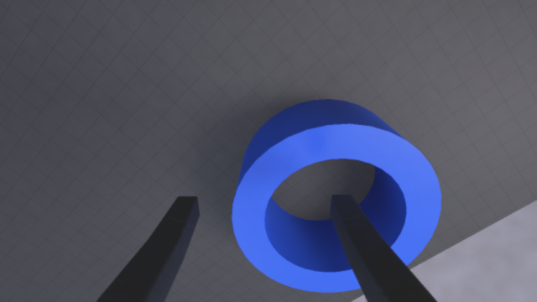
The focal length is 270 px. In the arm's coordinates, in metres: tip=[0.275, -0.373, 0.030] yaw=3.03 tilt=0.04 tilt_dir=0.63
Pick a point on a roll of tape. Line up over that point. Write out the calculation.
Roll of tape: pixel (317, 242)
Where the gripper would land: (266, 169)
Error right in the image: about 0.034 m
Error up in the image: about -0.070 m
Image right, in the arm's axes = (cos(yaw), sin(yaw)) = (cos(3.03), sin(3.03)) = (-0.994, 0.111)
Image up, in the arm's axes = (-sin(yaw), cos(yaw)) = (-0.111, -0.994)
Move = error right * image right + error up * image up = 0.034 * (-0.994, 0.111) + (-0.070) * (-0.111, -0.994) = (-0.026, 0.073) m
Goal = tip + move = (0.275, -0.373) + (-0.026, 0.073) = (0.249, -0.300) m
Distance to move = sqrt((-0.026)^2 + 0.073^2) = 0.077 m
Lined up before moving (within 0.02 m)? 0.077 >= 0.02, so no
